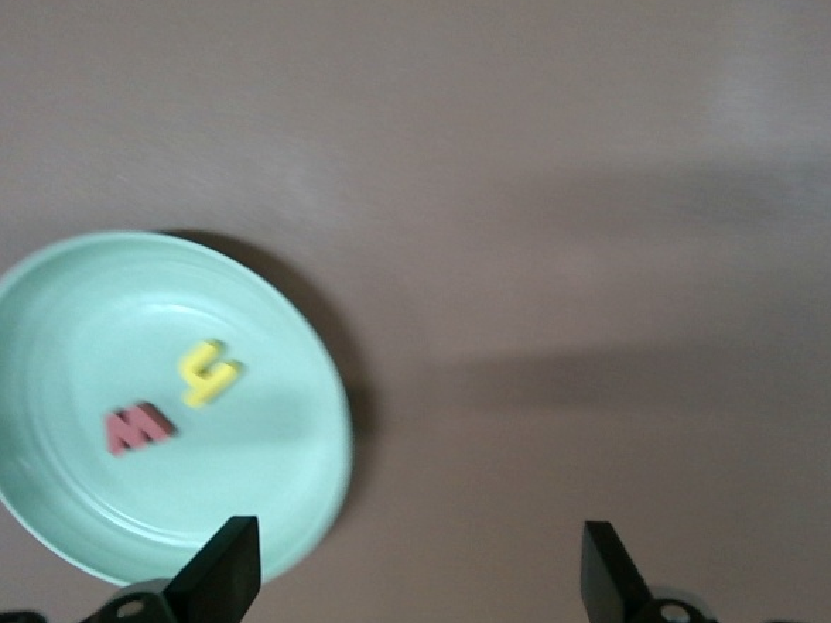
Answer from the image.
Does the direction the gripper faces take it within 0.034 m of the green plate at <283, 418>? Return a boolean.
false
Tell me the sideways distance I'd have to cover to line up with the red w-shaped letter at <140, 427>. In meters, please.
For the red w-shaped letter at <140, 427>: 0.161 m left.
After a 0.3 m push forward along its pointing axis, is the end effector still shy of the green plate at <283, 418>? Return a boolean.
false
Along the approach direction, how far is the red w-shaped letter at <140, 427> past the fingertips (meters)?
Something like 0.130 m.
